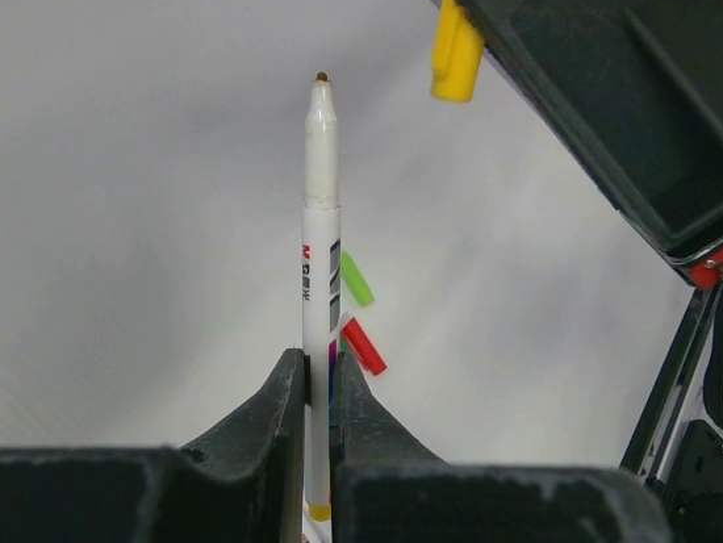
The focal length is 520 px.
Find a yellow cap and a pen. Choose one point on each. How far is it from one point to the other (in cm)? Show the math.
Yellow cap: pixel (459, 44), depth: about 12.2 cm
Pen: pixel (322, 212), depth: about 12.6 cm
Difference across the image: about 5.1 cm
Depth difference = 12.6 - 12.2 = 0.4 cm
Total distance = sqrt(difference across the image^2 + depth difference^2) = sqrt(5.1^2 + 0.4^2) = 5.1 cm
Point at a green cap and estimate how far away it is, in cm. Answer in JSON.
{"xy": [351, 275], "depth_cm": 36.4}
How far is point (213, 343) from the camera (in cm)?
31.6
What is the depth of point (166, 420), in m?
0.290
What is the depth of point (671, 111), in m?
0.117
